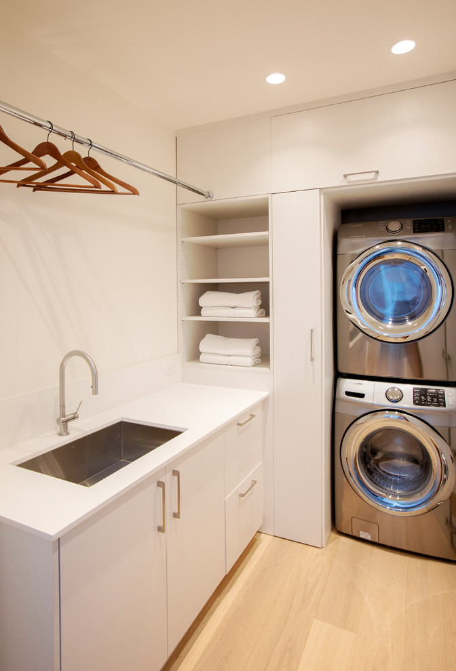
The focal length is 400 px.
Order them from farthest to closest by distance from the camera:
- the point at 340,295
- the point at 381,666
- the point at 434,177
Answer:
the point at 340,295 → the point at 434,177 → the point at 381,666

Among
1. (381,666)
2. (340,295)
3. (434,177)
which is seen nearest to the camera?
(381,666)

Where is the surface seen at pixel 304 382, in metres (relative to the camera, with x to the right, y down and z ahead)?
(0.42, 0.26, 2.19)

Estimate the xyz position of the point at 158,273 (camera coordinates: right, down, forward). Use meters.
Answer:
(-0.41, -0.37, 2.36)

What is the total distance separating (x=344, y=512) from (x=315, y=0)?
2.40m

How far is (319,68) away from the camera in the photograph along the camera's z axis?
1.80 meters

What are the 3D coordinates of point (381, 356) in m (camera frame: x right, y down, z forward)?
(0.84, 0.12, 2.18)

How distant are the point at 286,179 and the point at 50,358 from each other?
1.51 meters

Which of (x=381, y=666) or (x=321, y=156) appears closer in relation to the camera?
(x=381, y=666)

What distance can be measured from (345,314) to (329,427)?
658 millimetres

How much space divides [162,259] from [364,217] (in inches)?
53.1

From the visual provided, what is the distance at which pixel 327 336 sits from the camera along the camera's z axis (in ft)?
7.27

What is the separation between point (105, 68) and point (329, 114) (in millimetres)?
1115

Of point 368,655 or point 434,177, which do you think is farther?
point 434,177

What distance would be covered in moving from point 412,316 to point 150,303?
1449 mm

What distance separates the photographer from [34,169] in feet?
4.11

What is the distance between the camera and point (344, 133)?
6.70 feet

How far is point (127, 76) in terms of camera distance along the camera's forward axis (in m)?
1.85

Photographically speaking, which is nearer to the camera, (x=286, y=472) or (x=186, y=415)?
(x=186, y=415)

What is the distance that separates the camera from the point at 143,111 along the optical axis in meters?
2.20

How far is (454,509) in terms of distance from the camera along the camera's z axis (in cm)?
204

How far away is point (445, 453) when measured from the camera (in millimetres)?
2023

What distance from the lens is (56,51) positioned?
1.67m
